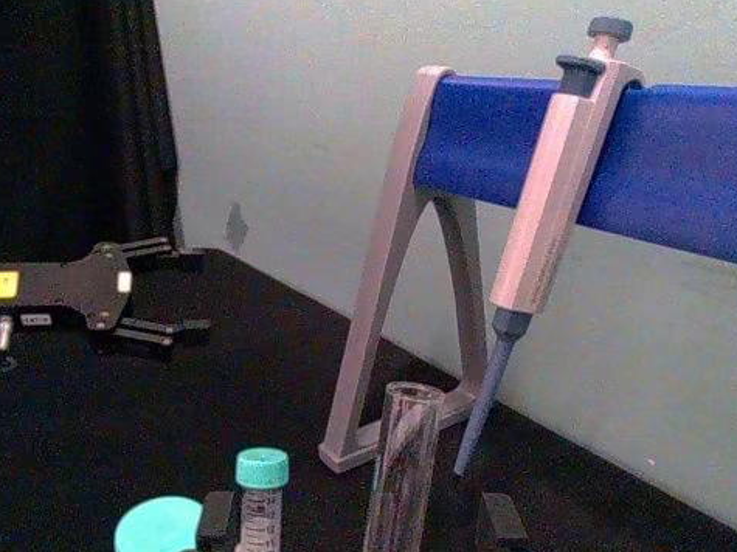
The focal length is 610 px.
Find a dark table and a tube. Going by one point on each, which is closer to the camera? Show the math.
Dark table: at (24, 458), depth ≈ 44.9 cm
Tube: at (391, 510), depth ≈ 18.5 cm
Compare the depths: 18.5 < 44.9
Closer: tube
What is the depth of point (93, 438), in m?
0.476
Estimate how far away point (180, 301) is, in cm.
74.6
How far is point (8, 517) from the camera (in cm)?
39.2
